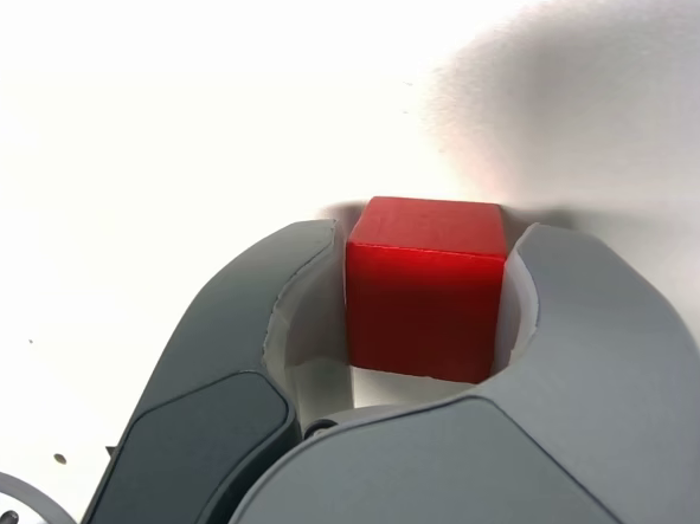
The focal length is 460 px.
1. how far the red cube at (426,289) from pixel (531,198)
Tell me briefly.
roughly 5.2 centimetres
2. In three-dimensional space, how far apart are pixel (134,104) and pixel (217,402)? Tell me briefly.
Close to 12.8 centimetres.
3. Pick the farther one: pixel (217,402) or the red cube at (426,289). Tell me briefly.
The red cube at (426,289) is farther.
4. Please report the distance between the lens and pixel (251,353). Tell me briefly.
Around 7.9 centimetres.
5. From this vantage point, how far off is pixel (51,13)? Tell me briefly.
I'd say 15.1 centimetres.
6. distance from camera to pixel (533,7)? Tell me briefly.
Its depth is about 12.0 centimetres.
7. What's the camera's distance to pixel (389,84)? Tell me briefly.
13.6 centimetres, roughly.
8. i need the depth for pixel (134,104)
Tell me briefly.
Roughly 15.8 centimetres.
